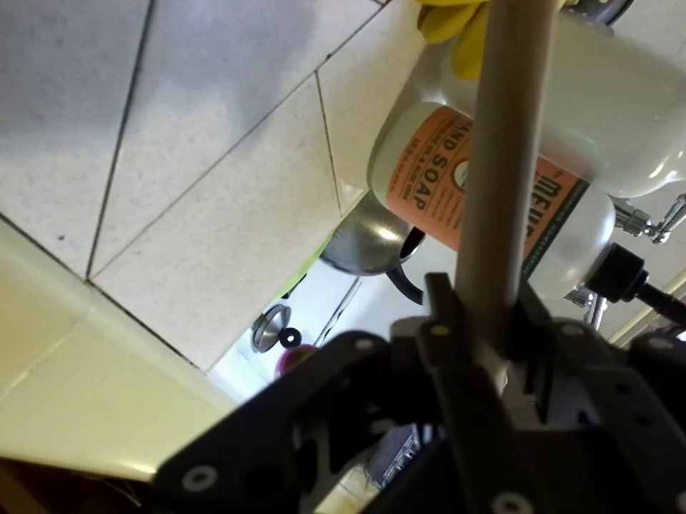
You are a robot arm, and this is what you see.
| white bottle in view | Yes |
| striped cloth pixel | Not visible |
